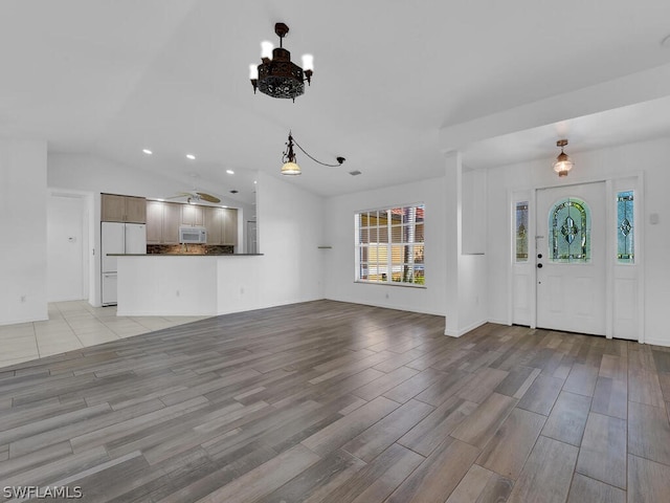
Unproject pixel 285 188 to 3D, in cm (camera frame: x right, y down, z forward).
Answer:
(-114, -145, 724)

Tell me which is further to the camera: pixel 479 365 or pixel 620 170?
pixel 620 170

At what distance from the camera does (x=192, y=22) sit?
3129 mm

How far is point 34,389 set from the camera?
275cm

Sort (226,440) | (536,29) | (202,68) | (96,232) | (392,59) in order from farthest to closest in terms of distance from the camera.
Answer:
(96,232)
(202,68)
(392,59)
(536,29)
(226,440)

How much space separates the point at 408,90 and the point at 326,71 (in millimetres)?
949

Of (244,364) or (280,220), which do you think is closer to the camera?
(244,364)

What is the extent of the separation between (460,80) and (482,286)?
3170 millimetres

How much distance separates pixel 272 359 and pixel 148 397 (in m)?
1.22

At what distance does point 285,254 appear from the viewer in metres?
7.27

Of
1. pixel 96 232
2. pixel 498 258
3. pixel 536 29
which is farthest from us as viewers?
pixel 96 232

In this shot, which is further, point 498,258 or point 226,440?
point 498,258

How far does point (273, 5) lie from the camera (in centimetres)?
277

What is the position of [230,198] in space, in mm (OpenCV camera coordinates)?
(-2927, -1486, 8906)

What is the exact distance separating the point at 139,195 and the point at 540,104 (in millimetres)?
8020

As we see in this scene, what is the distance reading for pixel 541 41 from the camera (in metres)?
2.66

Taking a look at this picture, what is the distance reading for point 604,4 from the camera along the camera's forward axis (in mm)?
2324

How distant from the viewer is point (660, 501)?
1.52 metres

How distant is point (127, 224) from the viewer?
737 centimetres

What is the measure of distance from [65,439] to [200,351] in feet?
5.84

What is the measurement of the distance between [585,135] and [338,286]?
5.44m

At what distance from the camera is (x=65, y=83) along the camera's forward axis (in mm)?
4066

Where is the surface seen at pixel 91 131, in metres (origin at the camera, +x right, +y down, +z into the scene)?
(-4.32, -2.13, 5.62)
